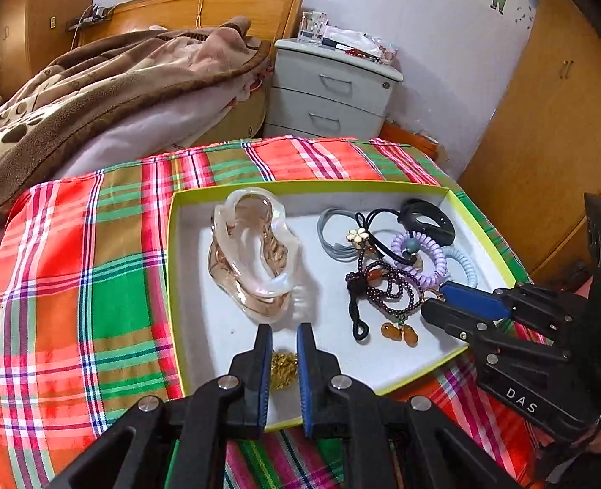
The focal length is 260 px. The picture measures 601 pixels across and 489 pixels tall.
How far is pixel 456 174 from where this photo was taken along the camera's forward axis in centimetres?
124.9

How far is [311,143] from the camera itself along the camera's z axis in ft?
0.978

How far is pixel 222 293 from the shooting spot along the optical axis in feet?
0.505

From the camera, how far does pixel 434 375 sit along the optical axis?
0.484 feet

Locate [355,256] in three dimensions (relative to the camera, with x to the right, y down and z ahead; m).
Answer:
(0.042, 0.009, 0.196)

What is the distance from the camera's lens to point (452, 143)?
113.3 centimetres

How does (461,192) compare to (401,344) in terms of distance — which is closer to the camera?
(401,344)

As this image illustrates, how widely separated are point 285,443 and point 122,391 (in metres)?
0.094

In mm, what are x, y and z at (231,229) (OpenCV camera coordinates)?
(-41, -10, 152)

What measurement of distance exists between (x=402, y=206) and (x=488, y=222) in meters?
0.177

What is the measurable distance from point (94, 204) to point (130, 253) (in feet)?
0.237

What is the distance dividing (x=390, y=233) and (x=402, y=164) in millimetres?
152

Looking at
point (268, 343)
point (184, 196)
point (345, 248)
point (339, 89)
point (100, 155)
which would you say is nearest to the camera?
point (268, 343)

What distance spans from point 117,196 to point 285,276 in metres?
0.171

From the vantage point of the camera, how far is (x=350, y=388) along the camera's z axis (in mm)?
72

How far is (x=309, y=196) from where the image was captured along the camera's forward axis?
0.674ft

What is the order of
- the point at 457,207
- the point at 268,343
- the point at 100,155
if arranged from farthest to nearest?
1. the point at 100,155
2. the point at 457,207
3. the point at 268,343

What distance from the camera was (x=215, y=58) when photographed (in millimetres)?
561

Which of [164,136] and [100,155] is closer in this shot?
[100,155]

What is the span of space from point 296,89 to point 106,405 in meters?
0.879

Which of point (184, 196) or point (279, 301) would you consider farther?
point (184, 196)

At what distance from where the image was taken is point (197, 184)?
8.22 inches

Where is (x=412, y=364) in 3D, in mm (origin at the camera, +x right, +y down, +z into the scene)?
(76, 77, 148)
